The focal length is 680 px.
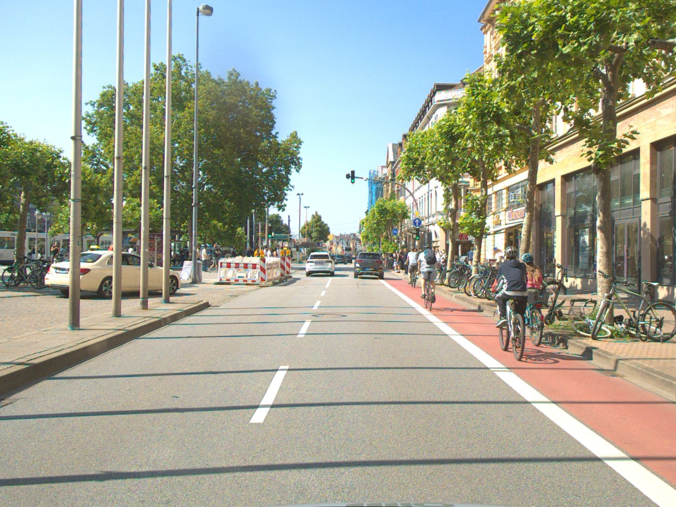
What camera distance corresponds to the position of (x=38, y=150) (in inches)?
992

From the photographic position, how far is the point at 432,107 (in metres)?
69.2

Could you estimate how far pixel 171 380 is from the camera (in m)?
8.20

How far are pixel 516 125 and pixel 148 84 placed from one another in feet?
32.0

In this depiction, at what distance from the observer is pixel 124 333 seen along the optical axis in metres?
11.9

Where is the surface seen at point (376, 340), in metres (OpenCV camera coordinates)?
(0.65, 1.42, 11.61)

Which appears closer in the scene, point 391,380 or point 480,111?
point 391,380

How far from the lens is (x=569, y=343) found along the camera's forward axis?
456 inches

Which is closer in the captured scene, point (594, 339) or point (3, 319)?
point (594, 339)

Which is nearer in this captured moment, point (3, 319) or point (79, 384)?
point (79, 384)

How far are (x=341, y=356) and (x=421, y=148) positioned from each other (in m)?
21.9

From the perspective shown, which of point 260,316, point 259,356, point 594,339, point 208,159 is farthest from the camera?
point 208,159

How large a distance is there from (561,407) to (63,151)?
26195 millimetres

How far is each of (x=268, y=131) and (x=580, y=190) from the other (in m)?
42.0

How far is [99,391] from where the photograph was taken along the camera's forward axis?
7630mm

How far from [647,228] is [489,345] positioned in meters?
11.9

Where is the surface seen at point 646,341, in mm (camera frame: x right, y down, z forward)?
(5217, 1413, 11371)

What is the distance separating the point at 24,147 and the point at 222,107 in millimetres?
29284

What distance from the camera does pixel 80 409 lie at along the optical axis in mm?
6887

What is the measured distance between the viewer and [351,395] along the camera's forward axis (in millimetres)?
7393

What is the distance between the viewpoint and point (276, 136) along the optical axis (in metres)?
67.1

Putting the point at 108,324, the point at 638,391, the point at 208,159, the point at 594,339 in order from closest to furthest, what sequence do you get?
1. the point at 638,391
2. the point at 594,339
3. the point at 108,324
4. the point at 208,159

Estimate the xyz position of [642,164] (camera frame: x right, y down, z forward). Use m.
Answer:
(9.55, -2.65, 21.02)
